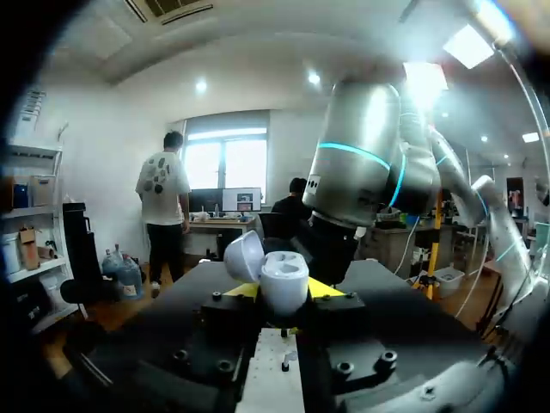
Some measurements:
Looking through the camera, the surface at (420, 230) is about 131.8cm away.
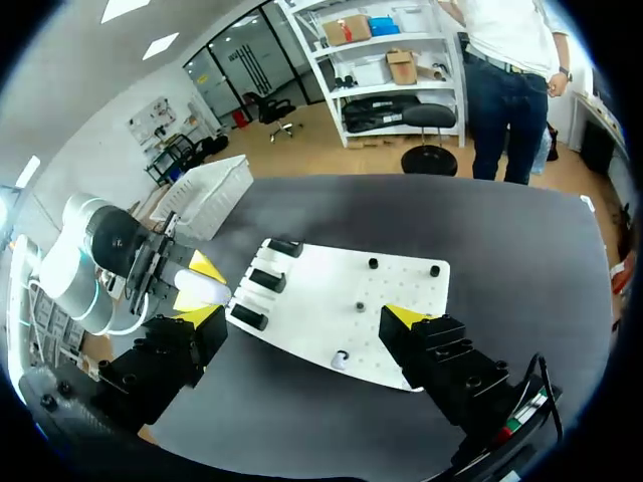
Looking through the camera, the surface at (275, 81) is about 327.6cm away.
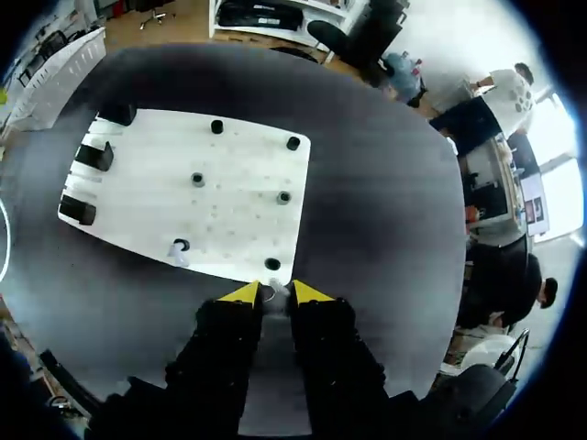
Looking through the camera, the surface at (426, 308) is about 20.7cm away.
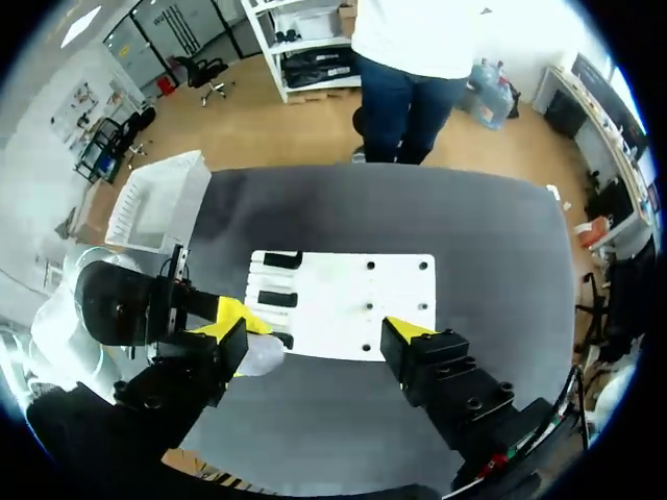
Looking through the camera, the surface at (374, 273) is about 31.8cm away.
